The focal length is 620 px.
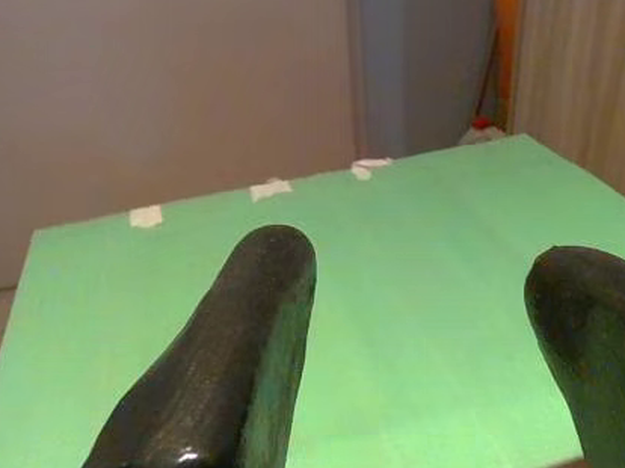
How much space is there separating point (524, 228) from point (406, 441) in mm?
280

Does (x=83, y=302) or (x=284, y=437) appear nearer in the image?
(x=284, y=437)

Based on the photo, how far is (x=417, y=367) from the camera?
449 millimetres

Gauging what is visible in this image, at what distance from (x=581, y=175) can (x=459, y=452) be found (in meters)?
0.409

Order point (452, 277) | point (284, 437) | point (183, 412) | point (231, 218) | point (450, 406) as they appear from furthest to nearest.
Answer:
1. point (231, 218)
2. point (452, 277)
3. point (450, 406)
4. point (284, 437)
5. point (183, 412)

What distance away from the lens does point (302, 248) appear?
0.324ft

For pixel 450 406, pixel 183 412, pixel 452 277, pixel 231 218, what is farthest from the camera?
pixel 231 218

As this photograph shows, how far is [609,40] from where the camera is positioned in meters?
0.802

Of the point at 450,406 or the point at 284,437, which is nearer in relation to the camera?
the point at 284,437

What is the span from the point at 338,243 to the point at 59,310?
25.3 cm

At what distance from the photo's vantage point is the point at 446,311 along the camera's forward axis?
0.495 metres

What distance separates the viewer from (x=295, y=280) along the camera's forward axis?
0.088 meters

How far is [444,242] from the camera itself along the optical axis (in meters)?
0.582

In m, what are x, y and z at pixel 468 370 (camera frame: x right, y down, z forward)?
(0.113, 0.100, 0.440)

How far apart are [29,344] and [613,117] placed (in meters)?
0.762

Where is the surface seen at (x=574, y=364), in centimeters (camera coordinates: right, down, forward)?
(3.8, 1.9, 8.6)

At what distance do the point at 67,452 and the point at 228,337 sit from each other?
16.30 inches

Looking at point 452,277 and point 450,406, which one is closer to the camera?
point 450,406

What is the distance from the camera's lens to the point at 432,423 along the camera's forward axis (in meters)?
0.406

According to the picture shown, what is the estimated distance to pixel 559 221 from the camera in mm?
595

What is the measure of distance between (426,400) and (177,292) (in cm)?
25.1

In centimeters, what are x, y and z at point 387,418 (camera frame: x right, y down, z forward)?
(5.1, 12.4, 41.4)

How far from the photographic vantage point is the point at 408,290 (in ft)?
1.718
